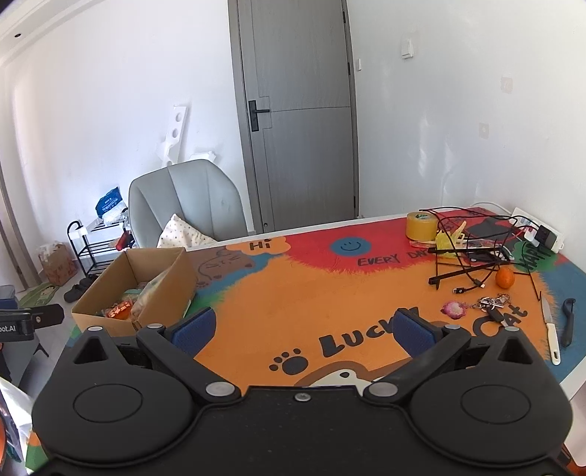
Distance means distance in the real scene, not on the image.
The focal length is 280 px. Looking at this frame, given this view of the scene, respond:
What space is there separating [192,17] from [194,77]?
506mm

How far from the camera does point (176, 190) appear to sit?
105.5 centimetres

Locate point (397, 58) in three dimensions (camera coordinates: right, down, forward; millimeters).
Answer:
(537, -940, 1152)

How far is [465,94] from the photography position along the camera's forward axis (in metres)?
0.773

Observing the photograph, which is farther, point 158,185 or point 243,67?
point 243,67

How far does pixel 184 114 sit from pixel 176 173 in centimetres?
95.0

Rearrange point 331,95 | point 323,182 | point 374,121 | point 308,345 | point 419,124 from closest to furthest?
point 308,345 < point 419,124 < point 374,121 < point 331,95 < point 323,182

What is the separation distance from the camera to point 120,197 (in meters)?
1.929

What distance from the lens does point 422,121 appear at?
1110 millimetres

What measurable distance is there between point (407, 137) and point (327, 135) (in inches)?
32.53

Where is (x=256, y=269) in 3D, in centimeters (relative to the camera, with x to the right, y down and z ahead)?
(-7.8, 6.6, 59.0)

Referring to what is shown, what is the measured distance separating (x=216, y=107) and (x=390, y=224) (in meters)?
1.619

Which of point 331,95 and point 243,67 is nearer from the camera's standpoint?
point 243,67

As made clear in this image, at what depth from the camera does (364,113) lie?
176.6 cm

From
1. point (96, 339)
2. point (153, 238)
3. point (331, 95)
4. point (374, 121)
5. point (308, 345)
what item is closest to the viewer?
point (96, 339)

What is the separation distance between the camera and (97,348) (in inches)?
2.79

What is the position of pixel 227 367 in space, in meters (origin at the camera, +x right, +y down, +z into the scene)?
(-0.096, 0.185, 0.362)

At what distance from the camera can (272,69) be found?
1719mm

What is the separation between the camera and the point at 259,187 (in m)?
2.095

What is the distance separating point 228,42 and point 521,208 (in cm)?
198.8

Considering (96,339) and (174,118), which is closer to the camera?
(96,339)

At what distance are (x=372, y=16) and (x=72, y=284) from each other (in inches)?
122.24

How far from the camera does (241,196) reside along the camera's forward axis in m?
2.106
